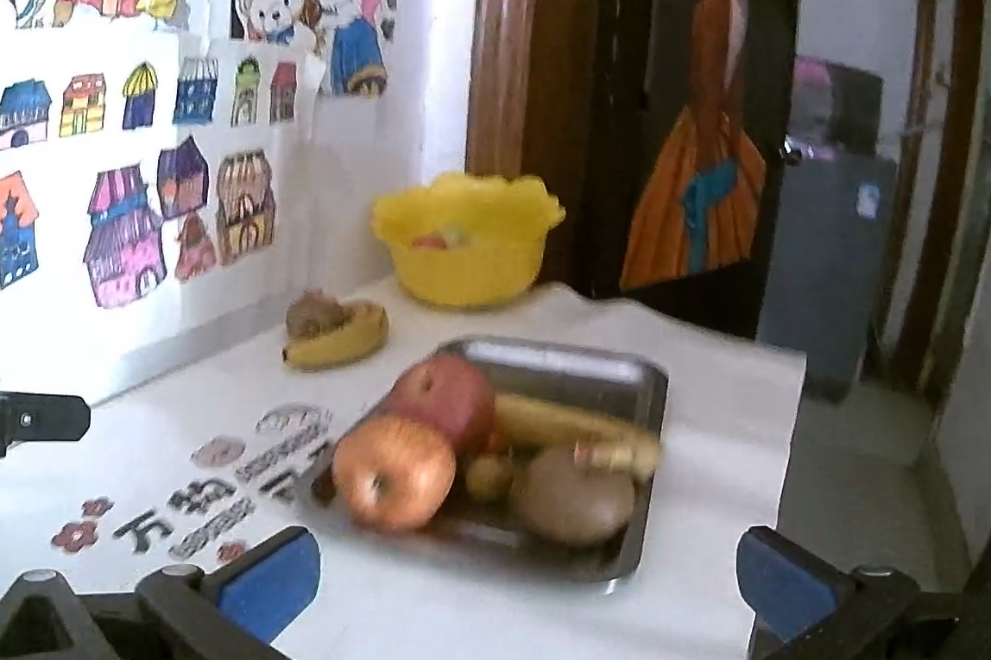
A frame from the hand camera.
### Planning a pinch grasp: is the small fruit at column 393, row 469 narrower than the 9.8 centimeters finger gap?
Yep

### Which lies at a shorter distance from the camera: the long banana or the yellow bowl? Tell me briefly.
The long banana is closer to the camera.

